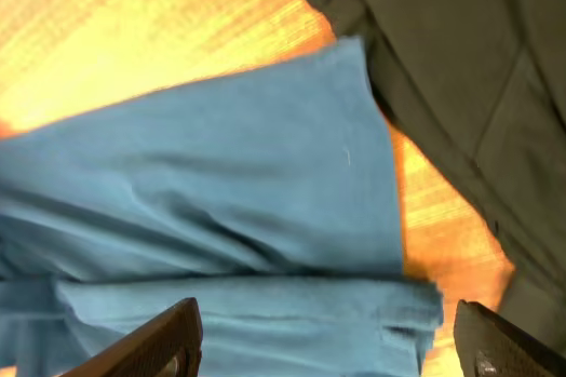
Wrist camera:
<question>Give me the side offset to the pale blue cloth at [205, 192], measured from the fingertips. Roughly is fine.</question>
<answer>11cm left, more or less.</answer>
<question>How far forward of the tool tip is the pale blue cloth at [205, 192], along the tool axis? Roughly is fine.</question>
<answer>Looks like 19cm.</answer>
